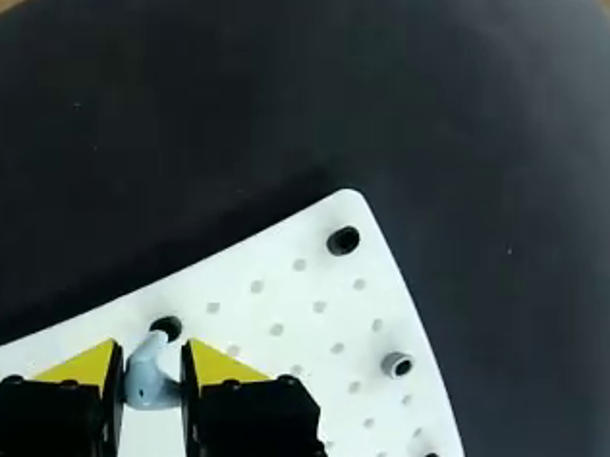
How much distance separates the camera from the point at (4, 135)?
~155 millimeters
Can you see whether the white board @ (307, 328) or the point at (417, 147) is farther from the camera?
The point at (417, 147)
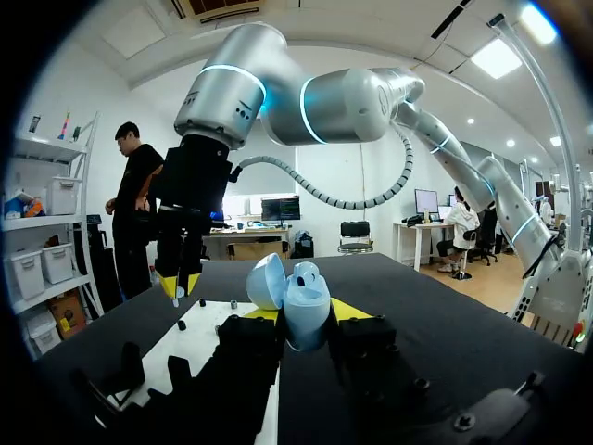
How much distance separates the camera from the point at (299, 205)?
~2624 millimeters
Can you see whether the point at (450, 268) or the open blue case @ (298, 293) is farther from the camera?
The point at (450, 268)
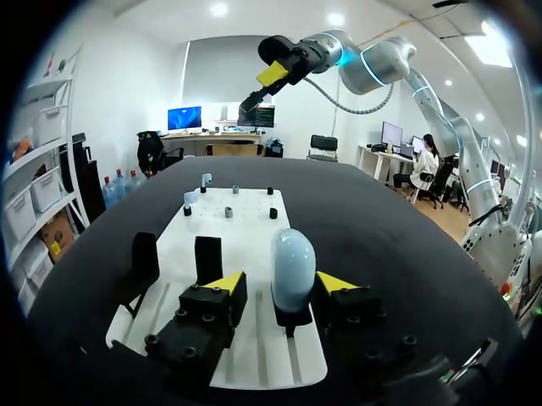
How much distance separates the camera from the white board @ (246, 222)?
~225 millimeters
Can you see whether the pale blue earbud case @ (292, 264) or the point at (293, 106) is farther from the camera?
The point at (293, 106)
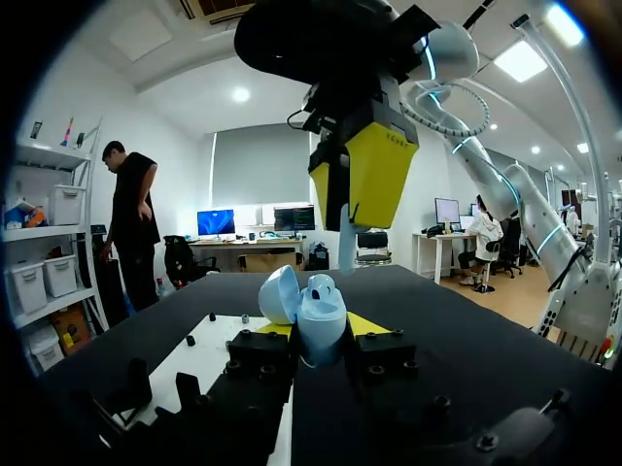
How much distance separates the camera from the light blue earbud case @ (313, 309)?
~97 millimeters
Can you see whether the point at (241, 271) or the point at (477, 245) is farther from the camera?
The point at (477, 245)
